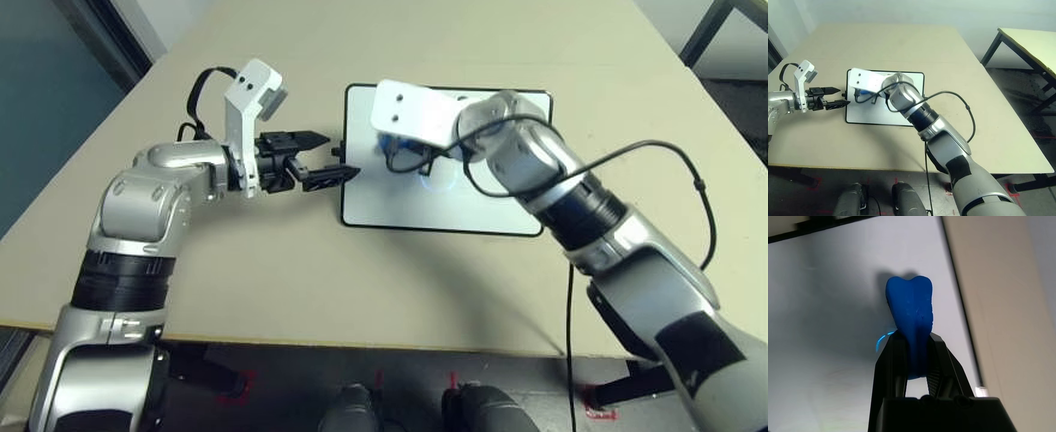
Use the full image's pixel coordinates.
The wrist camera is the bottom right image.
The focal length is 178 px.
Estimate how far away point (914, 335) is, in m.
0.115
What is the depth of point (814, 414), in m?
0.162
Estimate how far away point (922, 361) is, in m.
0.115
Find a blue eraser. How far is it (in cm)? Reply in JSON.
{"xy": [911, 312], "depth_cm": 11.6}
